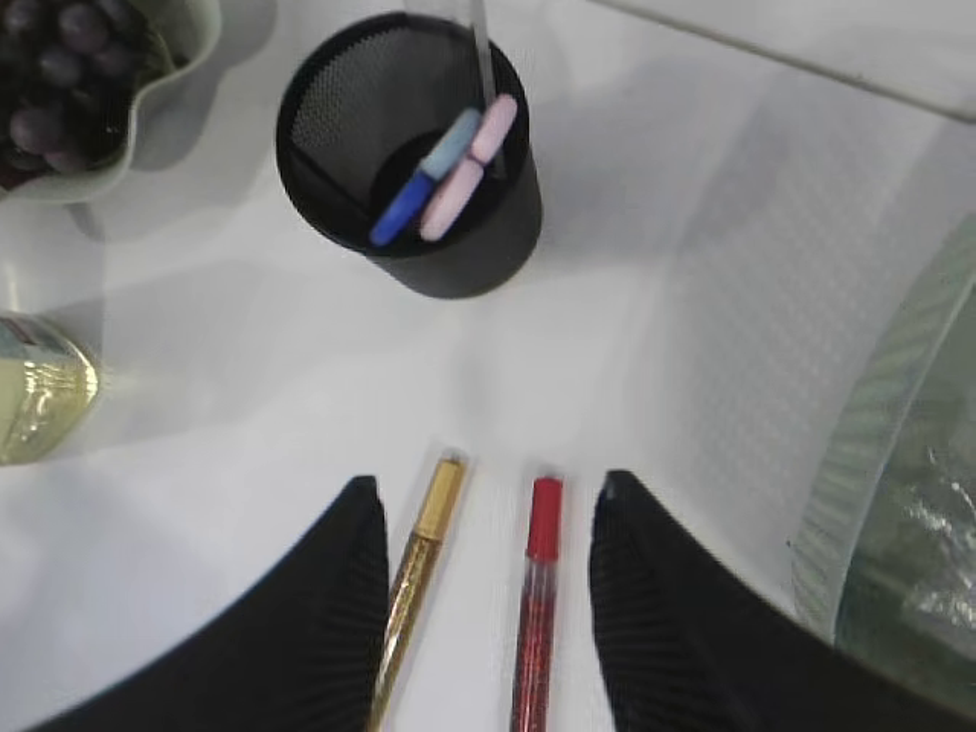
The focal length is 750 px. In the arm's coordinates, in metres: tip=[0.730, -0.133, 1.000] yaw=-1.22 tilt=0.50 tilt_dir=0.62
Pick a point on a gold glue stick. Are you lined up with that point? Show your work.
Gold glue stick: at (417, 587)
Where the gripper would land: (543, 421)
Error right in the picture: about -0.053 m
Error up in the picture: about -0.069 m
Picture right, in the arm's axes = (cos(yaw), sin(yaw)) = (cos(-1.22), sin(-1.22)) = (0.344, -0.939)
Picture up, in the arm's axes = (-sin(yaw), cos(yaw)) = (0.939, 0.344)
Move = error right * picture right + error up * picture up = -0.053 * (0.344, -0.939) + (-0.069) * (0.939, 0.344) = (-0.083, 0.026) m
Goal = tip + move = (0.730, -0.133) + (-0.083, 0.026) = (0.647, -0.107) m
Distance to move = sqrt((-0.083)^2 + 0.026^2) = 0.087 m
Lined up (within 0.02 m)? 0.087 >= 0.02, so no
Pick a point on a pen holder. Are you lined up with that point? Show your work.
Pen holder: at (407, 151)
Where the gripper would land: (543, 421)
Error right in the picture: about -0.057 m
Error up in the picture: about 0.117 m
Picture right, in the arm's axes = (cos(yaw), sin(yaw)) = (cos(-1.22), sin(-1.22)) = (0.344, -0.939)
Picture up, in the arm's axes = (-sin(yaw), cos(yaw)) = (0.939, 0.344)
Move = error right * picture right + error up * picture up = -0.057 * (0.344, -0.939) + 0.117 * (0.939, 0.344) = (0.090, 0.094) m
Goal = tip + move = (0.730, -0.133) + (0.090, 0.094) = (0.820, -0.039) m
Distance to move = sqrt(0.090^2 + 0.094^2) = 0.130 m
Lined up (within 0.02 m)? 0.130 >= 0.02, so no
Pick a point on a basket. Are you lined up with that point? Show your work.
Basket: at (902, 517)
Where the gripper would land: (543, 421)
Error right in the picture: about 0.135 m
Error up in the picture: about -0.036 m
Picture right, in the arm's axes = (cos(yaw), sin(yaw)) = (cos(-1.22), sin(-1.22)) = (0.344, -0.939)
Picture up, in the arm's axes = (-sin(yaw), cos(yaw)) = (0.939, 0.344)
Move = error right * picture right + error up * picture up = 0.135 * (0.344, -0.939) + (-0.036) * (0.939, 0.344) = (0.013, -0.139) m
Goal = tip + move = (0.730, -0.133) + (0.013, -0.139) = (0.743, -0.272) m
Distance to move = sqrt(0.013^2 + (-0.139)^2) = 0.140 m
Lined up (within 0.02 m)? 0.140 >= 0.02, so no
